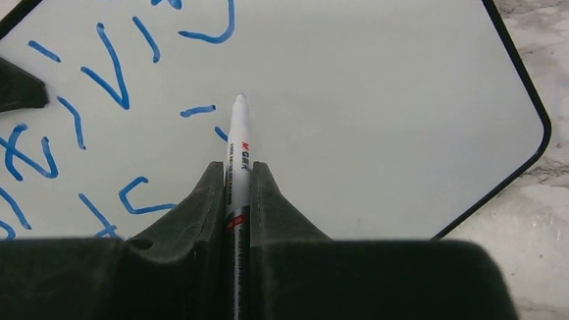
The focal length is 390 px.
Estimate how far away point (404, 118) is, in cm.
25.4
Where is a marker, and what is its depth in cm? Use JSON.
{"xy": [238, 148], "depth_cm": 15.1}
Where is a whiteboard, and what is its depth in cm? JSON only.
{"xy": [328, 2], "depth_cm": 21.8}
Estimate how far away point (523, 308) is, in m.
0.28
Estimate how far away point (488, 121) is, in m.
0.27
